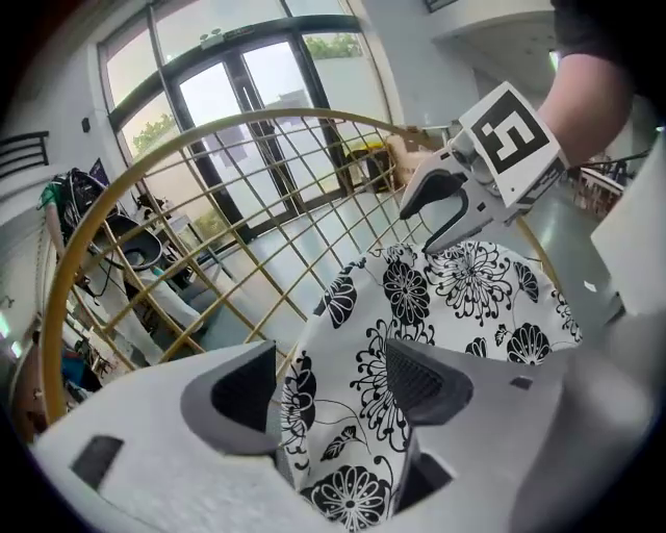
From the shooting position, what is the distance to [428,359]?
6.8 cm

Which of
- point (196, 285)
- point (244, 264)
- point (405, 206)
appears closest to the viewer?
point (405, 206)

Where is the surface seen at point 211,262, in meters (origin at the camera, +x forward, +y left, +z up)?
(1.946, 1.782, 0.051)

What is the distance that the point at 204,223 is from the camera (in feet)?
5.691

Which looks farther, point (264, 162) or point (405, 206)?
point (264, 162)

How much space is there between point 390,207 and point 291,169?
131.8cm

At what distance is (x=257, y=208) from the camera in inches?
74.78

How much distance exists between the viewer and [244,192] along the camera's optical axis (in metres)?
1.726

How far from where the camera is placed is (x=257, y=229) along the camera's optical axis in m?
2.009

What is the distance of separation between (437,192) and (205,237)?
2583 mm

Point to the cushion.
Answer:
(458, 302)

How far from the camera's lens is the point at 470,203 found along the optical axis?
12.7 cm

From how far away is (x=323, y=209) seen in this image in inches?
80.82

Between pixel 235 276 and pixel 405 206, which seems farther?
pixel 235 276

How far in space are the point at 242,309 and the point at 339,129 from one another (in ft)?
7.555

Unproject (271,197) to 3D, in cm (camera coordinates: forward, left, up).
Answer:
(188.3, 83.1, 90.8)

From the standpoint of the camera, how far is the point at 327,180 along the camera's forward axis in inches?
79.54

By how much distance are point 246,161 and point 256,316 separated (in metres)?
1.787
